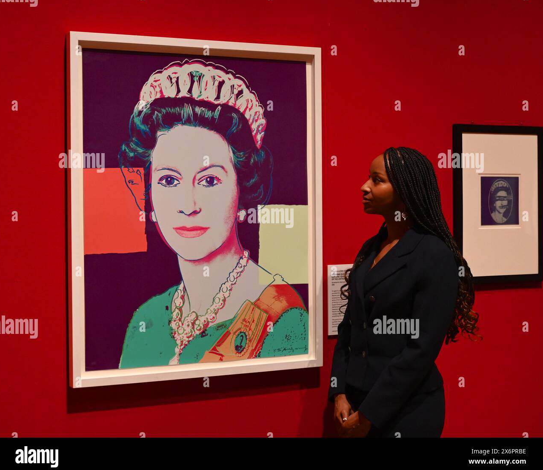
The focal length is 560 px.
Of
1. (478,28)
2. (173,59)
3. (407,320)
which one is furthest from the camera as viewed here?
(478,28)

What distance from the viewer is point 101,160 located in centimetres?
177

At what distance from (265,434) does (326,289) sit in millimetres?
555

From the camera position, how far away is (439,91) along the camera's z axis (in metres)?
2.12

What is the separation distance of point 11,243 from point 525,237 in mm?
1877

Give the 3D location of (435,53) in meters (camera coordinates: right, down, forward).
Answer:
(0.62, -0.68, 2.11)

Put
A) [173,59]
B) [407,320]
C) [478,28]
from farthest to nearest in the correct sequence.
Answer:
[478,28], [173,59], [407,320]

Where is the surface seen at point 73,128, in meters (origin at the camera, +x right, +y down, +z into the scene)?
(-0.61, -0.33, 1.72)

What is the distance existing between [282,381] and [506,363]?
92cm

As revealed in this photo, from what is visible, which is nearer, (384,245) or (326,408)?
(384,245)

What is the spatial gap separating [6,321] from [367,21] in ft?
5.21

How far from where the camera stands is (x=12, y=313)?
1723mm

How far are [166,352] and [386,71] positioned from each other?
4.17 ft

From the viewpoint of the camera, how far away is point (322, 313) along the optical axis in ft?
6.50

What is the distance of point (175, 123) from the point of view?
72.1 inches

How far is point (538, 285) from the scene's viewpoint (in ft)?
7.40

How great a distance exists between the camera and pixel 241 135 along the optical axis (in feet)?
6.23

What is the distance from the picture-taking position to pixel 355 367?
165cm

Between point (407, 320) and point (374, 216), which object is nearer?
point (407, 320)

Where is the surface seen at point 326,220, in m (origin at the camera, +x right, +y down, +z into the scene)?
(0.20, -0.05, 2.01)

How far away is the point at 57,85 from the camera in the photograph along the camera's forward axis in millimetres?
1749

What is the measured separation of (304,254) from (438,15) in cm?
104
